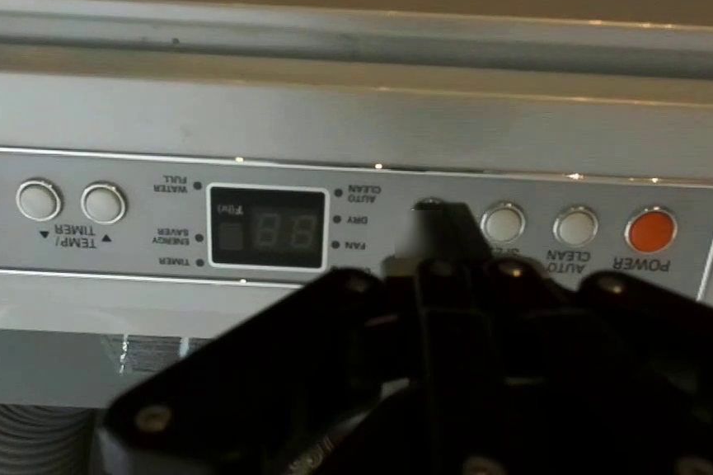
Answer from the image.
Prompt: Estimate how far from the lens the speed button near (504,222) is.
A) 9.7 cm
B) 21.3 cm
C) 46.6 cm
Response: B) 21.3 cm

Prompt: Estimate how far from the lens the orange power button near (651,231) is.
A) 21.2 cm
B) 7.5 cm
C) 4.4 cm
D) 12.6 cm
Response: A) 21.2 cm

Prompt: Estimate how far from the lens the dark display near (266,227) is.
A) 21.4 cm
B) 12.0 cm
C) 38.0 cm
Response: A) 21.4 cm

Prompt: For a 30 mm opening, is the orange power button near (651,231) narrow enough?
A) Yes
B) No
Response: A) Yes

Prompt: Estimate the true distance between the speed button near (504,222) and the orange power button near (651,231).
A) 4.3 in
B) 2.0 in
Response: B) 2.0 in

